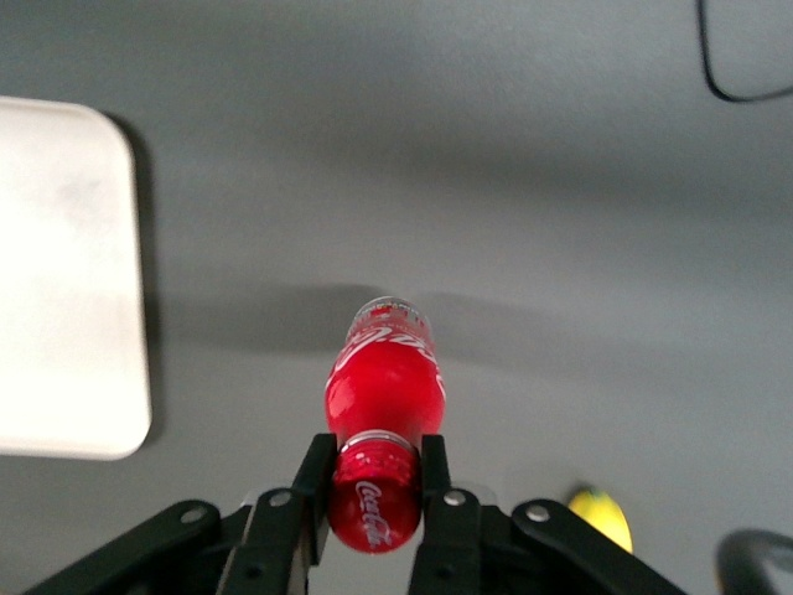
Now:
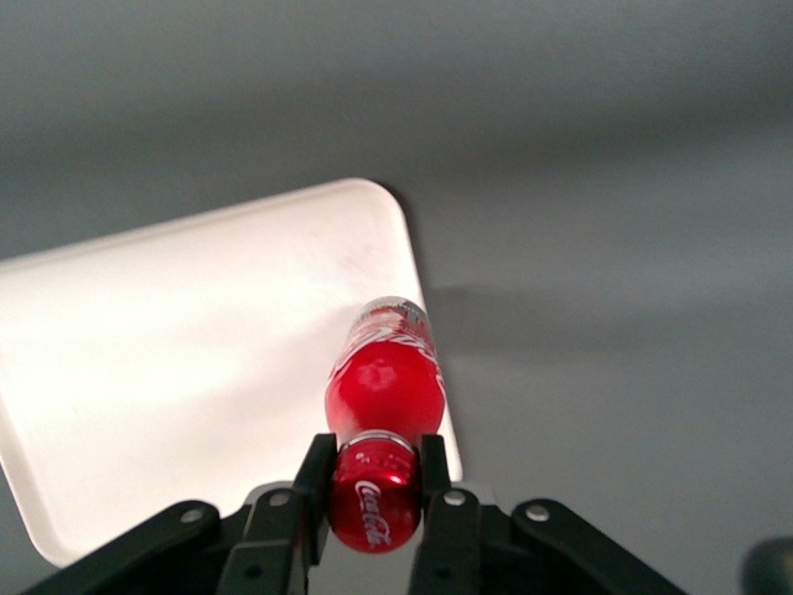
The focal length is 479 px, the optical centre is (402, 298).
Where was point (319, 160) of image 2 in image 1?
[47, 68]
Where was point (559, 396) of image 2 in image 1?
[268, 381]
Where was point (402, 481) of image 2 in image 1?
moved
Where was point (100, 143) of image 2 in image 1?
out of view
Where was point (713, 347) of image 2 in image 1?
hidden
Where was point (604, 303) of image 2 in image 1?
[327, 305]
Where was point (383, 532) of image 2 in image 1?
moved
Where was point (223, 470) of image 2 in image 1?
out of view
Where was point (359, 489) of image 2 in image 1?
moved
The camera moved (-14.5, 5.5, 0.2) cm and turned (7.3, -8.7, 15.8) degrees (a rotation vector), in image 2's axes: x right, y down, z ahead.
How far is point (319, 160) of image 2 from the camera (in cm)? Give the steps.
In image 1: (47, 68)
Lens distortion: small
With the camera's turn undone = (47, 68) rotated by (-7.3, 8.7, -15.8) degrees = (125, 237)
Disparity in x = 125 - 319 = -194 px
Pixels from centre = 125 - 402 = -277 px
Depth = (focal length * move right - pixels from centre * move ahead) / disparity = (479 * (-14.5) - (-277) * 0.2) / (-194) = (-6945.5 - (-55.4)) / (-194) = -6890.1 / (-194) = 35.5 cm
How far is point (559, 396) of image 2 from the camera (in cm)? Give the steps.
In image 1: (268, 381)
Lens distortion: small
With the camera's turn undone = (268, 381) rotated by (-7.3, 8.7, -15.8) degrees = (376, 466)
Disparity in x = 376 - 559 = -183 px
Pixels from centre = 376 - 402 = -26 px
Depth = (focal length * move right - pixels from centre * move ahead) / disparity = (479 * (-14.5) - (-26) * 0.2) / (-183) = (-6945.5 - (-5.2)) / (-183) = -6940.3 / (-183) = 37.9 cm
